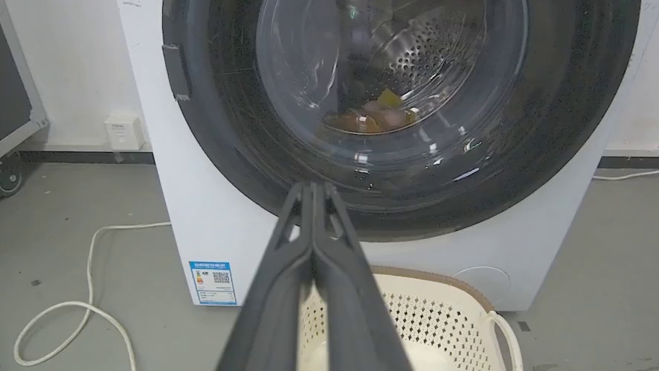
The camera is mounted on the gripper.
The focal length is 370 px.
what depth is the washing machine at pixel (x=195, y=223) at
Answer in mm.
560 millimetres

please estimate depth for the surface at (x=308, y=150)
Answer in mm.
494 millimetres

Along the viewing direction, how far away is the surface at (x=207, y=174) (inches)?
20.1 inches

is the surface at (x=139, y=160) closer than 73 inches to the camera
yes

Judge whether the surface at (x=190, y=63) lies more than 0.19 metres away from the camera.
yes

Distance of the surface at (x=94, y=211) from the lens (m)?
0.953 metres

